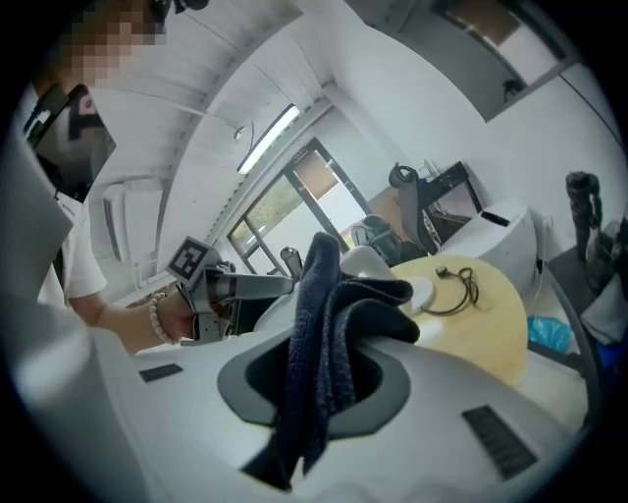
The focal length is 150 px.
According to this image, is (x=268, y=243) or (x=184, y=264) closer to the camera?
(x=184, y=264)

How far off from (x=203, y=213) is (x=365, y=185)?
3.411m

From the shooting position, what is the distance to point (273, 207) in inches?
129.03

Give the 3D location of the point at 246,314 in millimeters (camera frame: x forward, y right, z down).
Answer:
(208, -109, 105)

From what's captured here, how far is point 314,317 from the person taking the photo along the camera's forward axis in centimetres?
7.3

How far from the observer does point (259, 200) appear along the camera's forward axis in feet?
10.972

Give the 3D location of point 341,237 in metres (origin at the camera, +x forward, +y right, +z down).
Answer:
(2.943, 0.524, -0.223)

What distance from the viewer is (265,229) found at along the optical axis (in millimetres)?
3526

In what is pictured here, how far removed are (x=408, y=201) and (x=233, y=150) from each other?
2.549 meters

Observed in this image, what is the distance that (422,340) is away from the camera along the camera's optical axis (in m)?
0.229

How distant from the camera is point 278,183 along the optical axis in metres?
3.046

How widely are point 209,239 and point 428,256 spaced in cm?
485.0

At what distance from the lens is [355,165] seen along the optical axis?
2.247m

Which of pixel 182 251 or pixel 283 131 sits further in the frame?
pixel 283 131

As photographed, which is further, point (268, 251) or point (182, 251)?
point (268, 251)

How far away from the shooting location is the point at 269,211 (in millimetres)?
3343

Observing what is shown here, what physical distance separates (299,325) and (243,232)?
4226mm
